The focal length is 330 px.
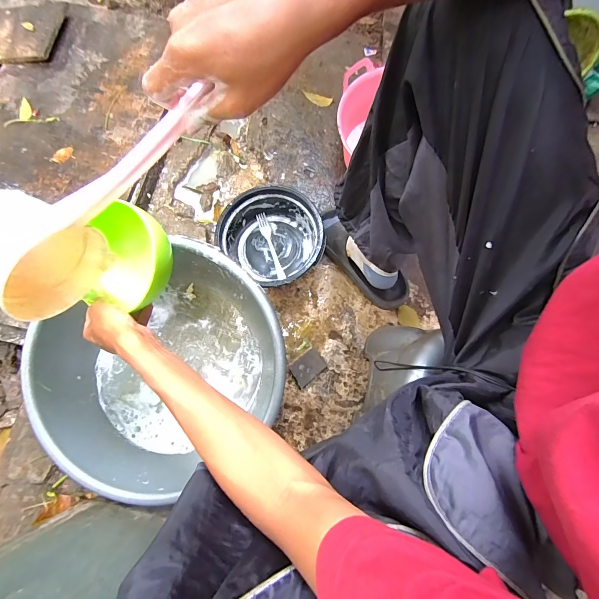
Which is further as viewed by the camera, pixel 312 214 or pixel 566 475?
pixel 312 214

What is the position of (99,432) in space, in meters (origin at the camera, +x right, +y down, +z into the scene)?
(-0.375, 0.247, 0.600)

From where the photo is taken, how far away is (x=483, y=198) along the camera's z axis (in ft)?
1.052

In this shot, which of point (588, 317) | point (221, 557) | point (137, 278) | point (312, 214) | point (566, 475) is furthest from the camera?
point (312, 214)

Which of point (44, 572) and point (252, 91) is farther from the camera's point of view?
point (44, 572)

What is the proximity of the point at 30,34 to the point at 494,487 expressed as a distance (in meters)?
1.275

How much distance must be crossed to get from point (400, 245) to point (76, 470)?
24.80 inches

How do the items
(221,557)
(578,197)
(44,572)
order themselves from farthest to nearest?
(44,572) → (578,197) → (221,557)

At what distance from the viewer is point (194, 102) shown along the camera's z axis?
0.248 m

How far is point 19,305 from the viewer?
359mm

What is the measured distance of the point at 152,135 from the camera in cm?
27.2

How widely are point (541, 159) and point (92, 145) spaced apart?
35.14 inches

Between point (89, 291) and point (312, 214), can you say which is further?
point (312, 214)

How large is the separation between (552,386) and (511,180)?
0.184 meters

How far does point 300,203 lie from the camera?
728 mm

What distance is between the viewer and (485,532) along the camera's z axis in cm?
27.1

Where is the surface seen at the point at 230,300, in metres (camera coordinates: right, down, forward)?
(-0.151, 0.002, 0.701)

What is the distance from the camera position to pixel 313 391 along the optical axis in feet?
2.359

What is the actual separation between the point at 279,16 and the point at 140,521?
66.2 centimetres

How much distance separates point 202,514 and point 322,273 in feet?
1.864

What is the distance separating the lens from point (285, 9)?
0.618ft

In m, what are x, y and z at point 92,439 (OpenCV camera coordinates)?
(-0.372, 0.250, 0.577)

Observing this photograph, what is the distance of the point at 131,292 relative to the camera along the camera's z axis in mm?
481
